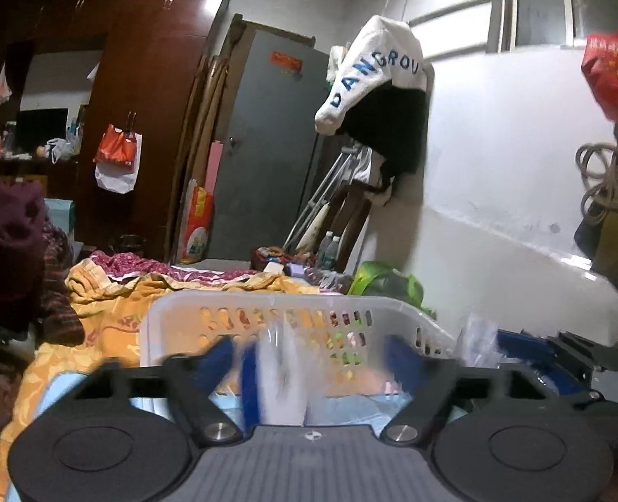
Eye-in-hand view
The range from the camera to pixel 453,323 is 93.9 centimetres.
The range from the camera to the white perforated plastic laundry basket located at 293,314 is 28.9 centimetres.
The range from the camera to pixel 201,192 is 226.8 centimetres.
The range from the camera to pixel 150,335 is 18.2 centimetres.
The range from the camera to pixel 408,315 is 33.9 centimetres.
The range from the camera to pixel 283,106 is 234.6 centimetres.
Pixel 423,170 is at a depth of 120.9 centimetres.
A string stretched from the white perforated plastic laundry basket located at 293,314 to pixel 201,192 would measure 220.3 centimetres.
